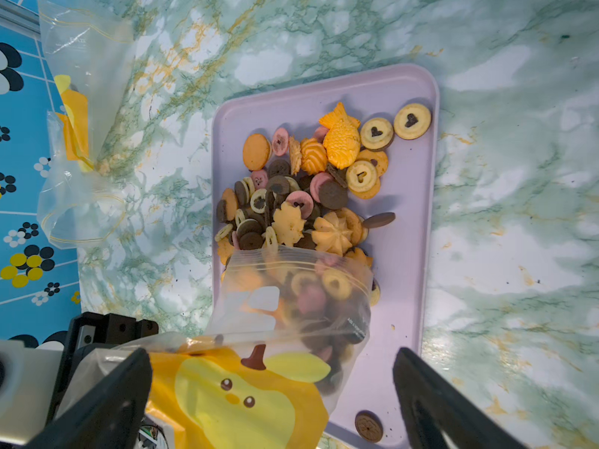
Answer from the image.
If the gripper moves 9.9 in in the direction it points, is it still short of the lilac tray @ 409,249, or not? no
What's the lateral misalignment of the lilac tray @ 409,249 relative to the jaws? Report lengths in inches. Tell me briefly. About 5.5 in right.
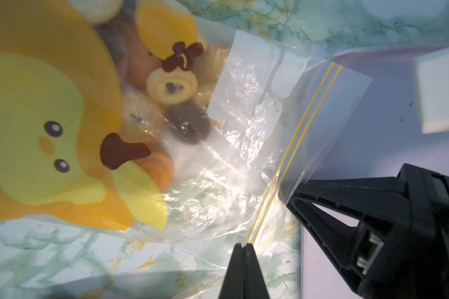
If the gripper moves 3.2 in in the direction it points, is it still short of the lilac tray @ 330,279, or not? no
What's the lateral misalignment of the lilac tray @ 330,279 relative to the jaws? Report lengths in inches. Tell me briefly. About 4.0 in right.
